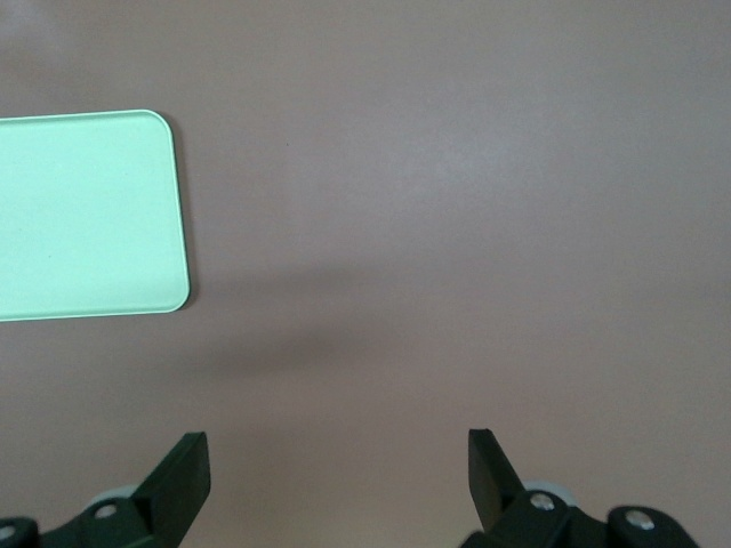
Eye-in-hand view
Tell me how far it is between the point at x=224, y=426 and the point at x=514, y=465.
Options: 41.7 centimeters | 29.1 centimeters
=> 41.7 centimeters
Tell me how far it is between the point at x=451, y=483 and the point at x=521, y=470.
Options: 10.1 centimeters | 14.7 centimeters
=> 10.1 centimeters
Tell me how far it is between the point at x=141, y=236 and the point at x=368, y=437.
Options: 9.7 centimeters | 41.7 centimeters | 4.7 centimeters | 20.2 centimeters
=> 41.7 centimeters
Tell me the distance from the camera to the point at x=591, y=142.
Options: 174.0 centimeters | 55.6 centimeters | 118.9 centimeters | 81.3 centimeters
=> 55.6 centimeters
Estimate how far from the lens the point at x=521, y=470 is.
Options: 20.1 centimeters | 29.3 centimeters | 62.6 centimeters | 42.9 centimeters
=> 62.6 centimeters
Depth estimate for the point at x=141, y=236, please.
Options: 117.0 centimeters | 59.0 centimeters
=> 59.0 centimeters
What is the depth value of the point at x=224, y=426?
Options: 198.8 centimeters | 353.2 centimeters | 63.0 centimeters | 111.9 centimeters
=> 63.0 centimeters
